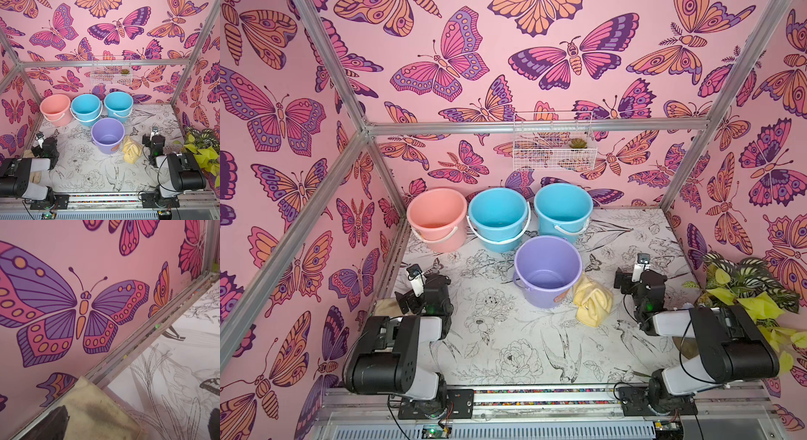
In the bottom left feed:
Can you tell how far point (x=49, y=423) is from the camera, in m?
0.080 m
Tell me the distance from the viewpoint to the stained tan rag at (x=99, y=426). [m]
0.176 m
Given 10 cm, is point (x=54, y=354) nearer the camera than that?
no
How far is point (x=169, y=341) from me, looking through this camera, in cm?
24.4 cm
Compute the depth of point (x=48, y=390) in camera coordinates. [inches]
11.1 in
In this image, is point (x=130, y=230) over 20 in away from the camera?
no
